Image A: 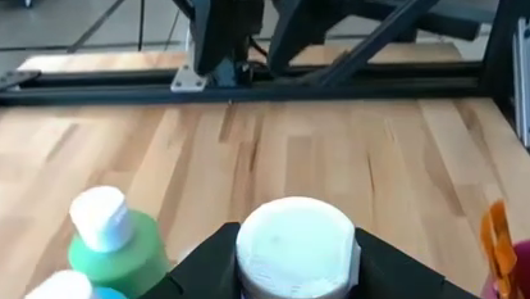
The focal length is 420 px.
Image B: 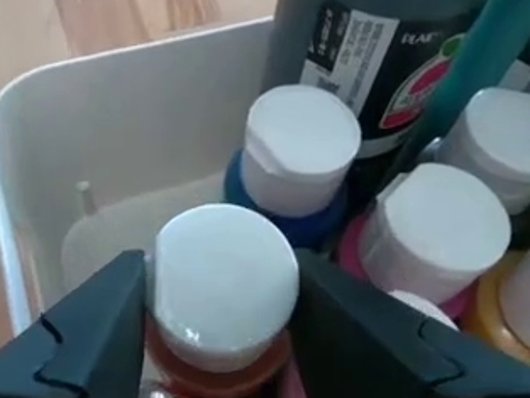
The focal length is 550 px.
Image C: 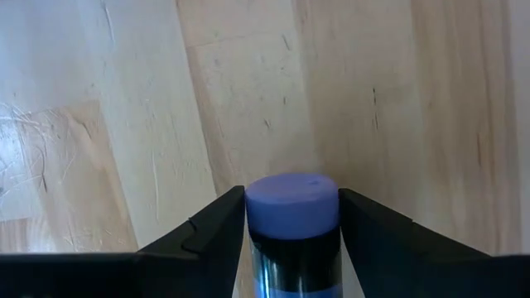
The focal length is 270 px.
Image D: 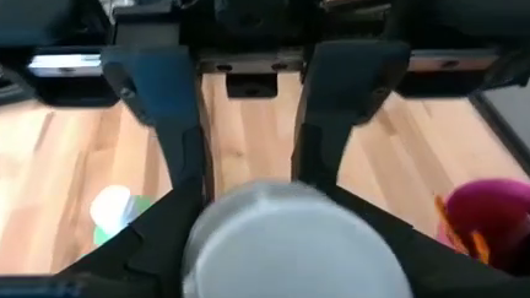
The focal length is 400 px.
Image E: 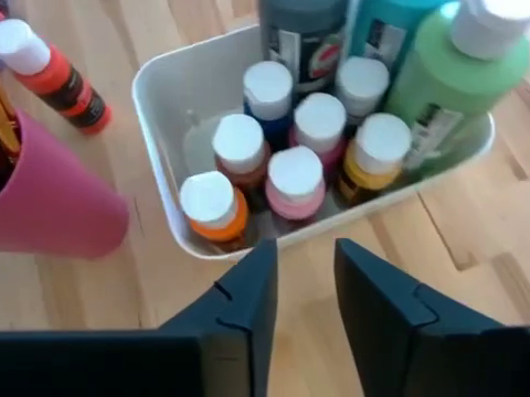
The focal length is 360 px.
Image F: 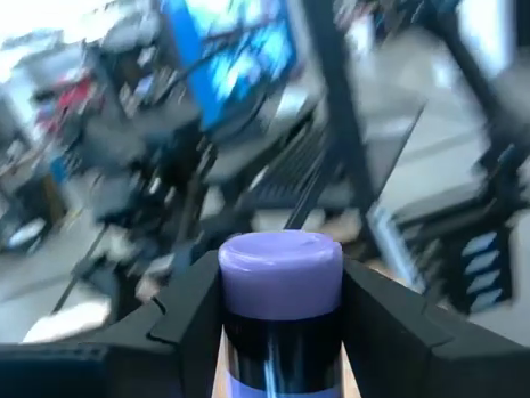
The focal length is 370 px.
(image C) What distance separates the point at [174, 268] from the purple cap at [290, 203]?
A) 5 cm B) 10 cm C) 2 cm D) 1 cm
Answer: A
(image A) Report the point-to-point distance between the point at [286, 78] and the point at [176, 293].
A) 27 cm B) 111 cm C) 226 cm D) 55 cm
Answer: D
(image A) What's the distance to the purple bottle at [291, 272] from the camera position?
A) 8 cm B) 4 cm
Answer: A
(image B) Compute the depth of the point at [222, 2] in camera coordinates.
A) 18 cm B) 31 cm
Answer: B
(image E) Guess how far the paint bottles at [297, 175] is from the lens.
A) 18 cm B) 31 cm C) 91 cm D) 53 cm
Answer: A
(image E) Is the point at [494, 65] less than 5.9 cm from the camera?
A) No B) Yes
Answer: A
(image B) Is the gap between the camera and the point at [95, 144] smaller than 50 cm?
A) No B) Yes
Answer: B
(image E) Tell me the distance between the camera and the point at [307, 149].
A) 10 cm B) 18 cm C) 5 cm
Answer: B
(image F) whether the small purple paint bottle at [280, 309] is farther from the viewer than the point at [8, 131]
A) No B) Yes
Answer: A
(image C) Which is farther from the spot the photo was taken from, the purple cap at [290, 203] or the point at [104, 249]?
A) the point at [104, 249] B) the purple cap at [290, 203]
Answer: A
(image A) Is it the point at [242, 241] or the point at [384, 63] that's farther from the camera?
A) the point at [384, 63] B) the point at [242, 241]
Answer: A
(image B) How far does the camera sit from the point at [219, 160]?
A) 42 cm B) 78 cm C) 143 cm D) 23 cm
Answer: D
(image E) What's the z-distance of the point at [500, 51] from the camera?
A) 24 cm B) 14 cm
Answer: B
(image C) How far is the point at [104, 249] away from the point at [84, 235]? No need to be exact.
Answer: 1 cm.
